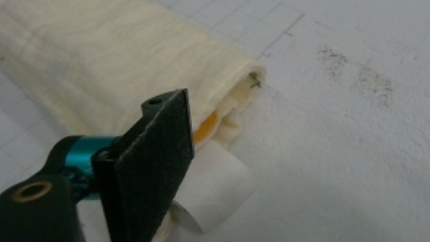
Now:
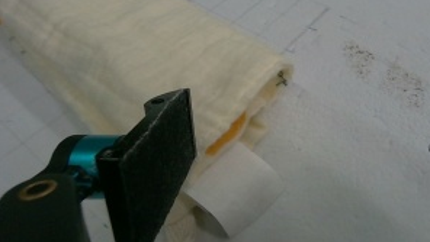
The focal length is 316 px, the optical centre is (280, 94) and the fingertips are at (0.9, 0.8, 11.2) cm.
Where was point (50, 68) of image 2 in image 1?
[28, 74]
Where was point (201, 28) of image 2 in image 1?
[177, 33]
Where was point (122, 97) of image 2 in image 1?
[97, 100]
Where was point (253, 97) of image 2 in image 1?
[222, 98]
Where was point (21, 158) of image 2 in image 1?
out of view
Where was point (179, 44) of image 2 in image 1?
[155, 49]
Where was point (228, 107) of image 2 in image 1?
[198, 108]
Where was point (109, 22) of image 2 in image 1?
[88, 29]
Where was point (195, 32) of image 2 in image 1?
[171, 37]
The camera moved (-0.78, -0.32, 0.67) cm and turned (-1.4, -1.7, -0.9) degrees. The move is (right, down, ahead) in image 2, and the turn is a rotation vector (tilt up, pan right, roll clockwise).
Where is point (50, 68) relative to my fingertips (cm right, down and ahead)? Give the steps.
In image 1: (28, 74)
Lens distortion: small
Corrected for the turn = (28, 74) rotated by (1.4, 1.7, 0.9) degrees = (43, 63)
Shift in x = 43 − 50 = -7 px, too small to triangulate
Depth ≈ 15.7 cm
Right of the camera ≈ -11.6 cm
Down from the camera ≈ -1.3 cm
Offset = (right, down, depth) − fingertips = (-11.6, -1.3, 15.7) − (0.9, 0.8, 11.2) = (-12.5, -2.1, 4.5) cm
Between the fingers? no
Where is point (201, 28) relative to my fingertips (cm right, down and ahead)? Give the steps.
In image 1: (177, 33)
Lens distortion: small
Corrected for the turn = (177, 33) rotated by (1.4, 1.7, 0.9) degrees = (188, 24)
Shift in x = 188 − 201 = -13 px
Pixels from centre = 188 − 280 = -92 px
Depth = (focal length × move right − pixels from centre × move ahead) / shift = (316 × (-0.78) − (-92) × 0.67) / (-13) = (-246.48 − (-61.64)) / (-13) = -184.84 / (-13) = 14.2 cm
Right of the camera = (x − centre x) × depth / focal length = (201 − 280) × 14.2 / 316 = -3.5 cm
Down from the camera = (y − centre y) × depth / focal length = (28 − 94) × 14.2 / 316 = -3.0 cm
Offset = (right, down, depth) − fingertips = (-3.5, -3.0, 14.2) − (0.9, 0.8, 11.2) = (-4.4, -3.8, 3.0) cm
Between the fingers? no
